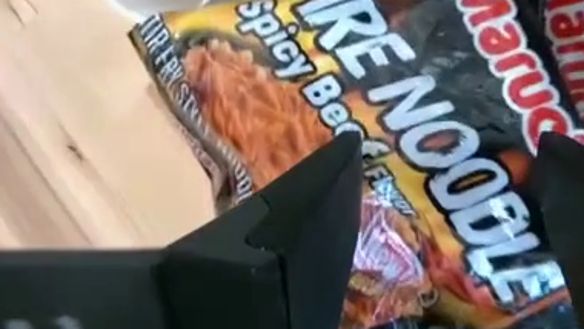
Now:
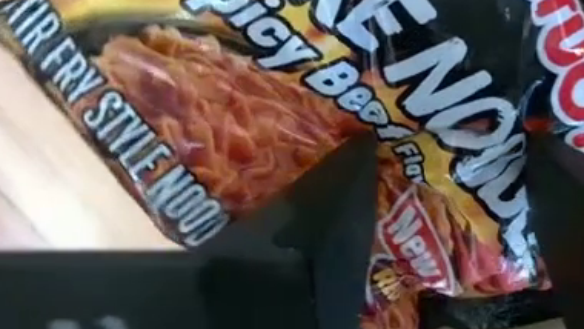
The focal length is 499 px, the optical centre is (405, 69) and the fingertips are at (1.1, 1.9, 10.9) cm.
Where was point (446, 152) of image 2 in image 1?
[418, 170]
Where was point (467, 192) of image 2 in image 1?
[440, 213]
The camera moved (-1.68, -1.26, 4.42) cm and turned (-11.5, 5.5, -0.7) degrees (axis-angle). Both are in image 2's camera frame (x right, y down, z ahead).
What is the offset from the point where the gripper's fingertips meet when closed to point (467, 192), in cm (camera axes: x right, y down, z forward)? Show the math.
In image 1: (440, 213)
Lens distortion: small
Corrected for the turn = (440, 213) rotated by (11.5, -5.5, 0.7) degrees = (390, 109)
Shift in y = 109 - 192 = -83 px
Pixels from centre = 109 - 69 = 40 px
Depth = (focal length × move down - pixels from centre × move ahead) / shift = (499 × (-1.26) - 40 × 4.42) / (-83) = (-628.74 - 176.8) / (-83) = -805.54 / (-83) = 9.7 cm
Right of the camera = (x - centre x) × depth / focal length = (467 - 405) × 9.7 / 499 = 1.2 cm
Down from the camera = (y - centre y) × depth / focal length = (192 - 69) × 9.7 / 499 = 2.4 cm
From the fingertips = (right, down, depth) - fingertips = (1.2, 2.4, 9.7) - (1.1, 1.9, 10.9) = (0.1, 0.5, -1.2) cm
If I closed now, would that point be between the fingertips? yes
